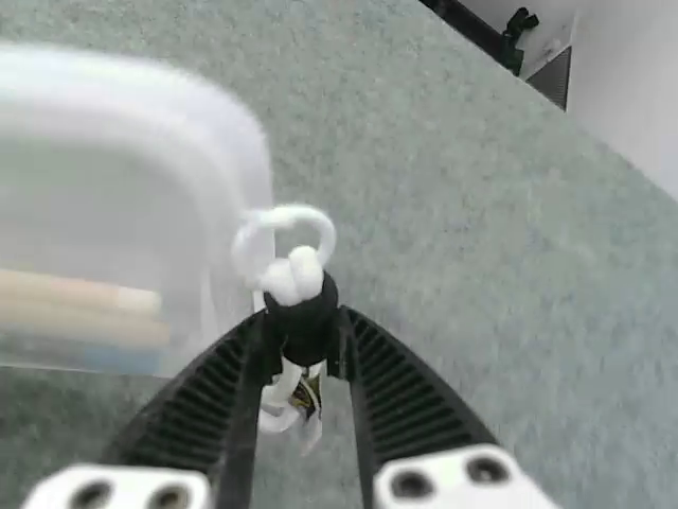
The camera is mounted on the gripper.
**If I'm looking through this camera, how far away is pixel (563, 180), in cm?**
In camera coordinates, pixel (563, 180) has a depth of 41.9 centimetres.

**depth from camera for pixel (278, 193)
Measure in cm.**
The distance from the camera to pixel (278, 193) is 29.0 centimetres.

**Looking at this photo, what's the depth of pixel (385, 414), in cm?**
The z-distance from the camera to pixel (385, 414) is 9.0 centimetres.

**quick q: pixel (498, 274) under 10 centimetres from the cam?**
Nope.

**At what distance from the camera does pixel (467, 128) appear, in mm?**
Pixel (467, 128) is at a depth of 384 millimetres.

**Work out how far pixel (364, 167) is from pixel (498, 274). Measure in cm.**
In the real scene, pixel (364, 167) and pixel (498, 274) are separated by 12.5 centimetres, point to point.

